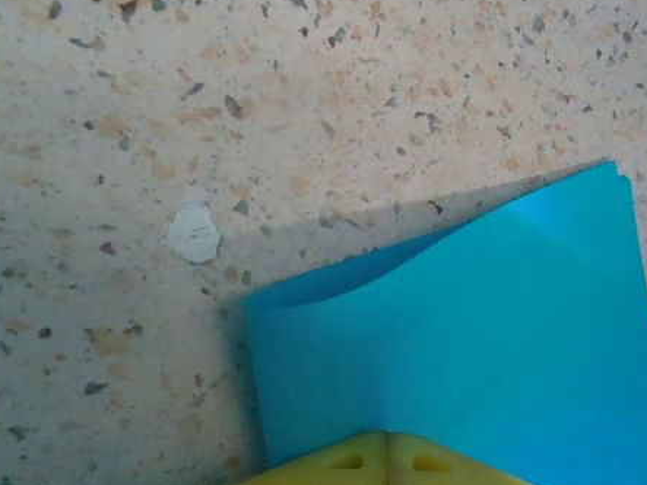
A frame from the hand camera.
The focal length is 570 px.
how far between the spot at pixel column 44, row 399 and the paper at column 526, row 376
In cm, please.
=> 8.1 cm
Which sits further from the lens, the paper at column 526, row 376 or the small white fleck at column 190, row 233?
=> the paper
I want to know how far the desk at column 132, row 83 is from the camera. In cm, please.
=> 8.2 cm
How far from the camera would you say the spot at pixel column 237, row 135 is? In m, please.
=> 0.087 m
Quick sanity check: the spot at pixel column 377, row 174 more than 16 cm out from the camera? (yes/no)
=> no
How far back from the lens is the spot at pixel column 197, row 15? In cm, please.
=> 8.6 cm
